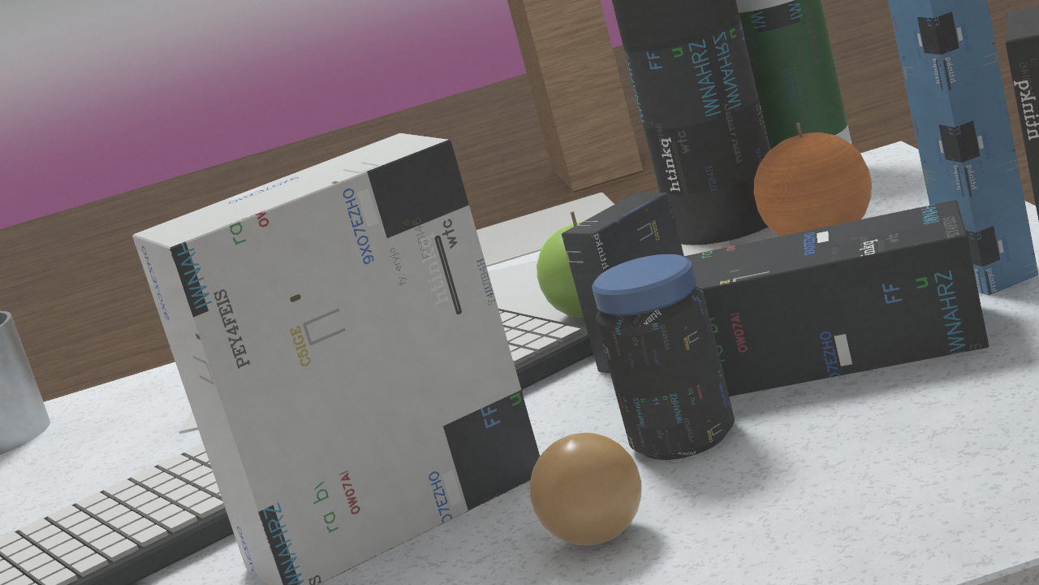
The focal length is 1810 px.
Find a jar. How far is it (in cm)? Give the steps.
Position in the image: (662, 357)
Edge pixels: (637, 258), (687, 456)
Span in the image = √((687 − 637)² + (456 − 258)²) = 204 px
Actual span ≈ 11.2 cm
Depth = focal length × actual span / span in the image = 1810 × 11.2 / 204 = 99.4 cm
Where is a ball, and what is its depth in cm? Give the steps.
Position in the image: (585, 489)
Edge pixels: (546, 449), (625, 528)
Span in the image = √((625 − 546)² + (528 − 449)²) = 112 px
Actual span ≈ 5.6 cm
Depth = focal length × actual span / span in the image = 1810 × 5.6 / 112 = 90.5 cm
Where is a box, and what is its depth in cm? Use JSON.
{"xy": [842, 298], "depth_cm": 102.7}
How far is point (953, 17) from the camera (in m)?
1.05
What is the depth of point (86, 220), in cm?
544.5
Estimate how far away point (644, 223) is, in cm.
113.6
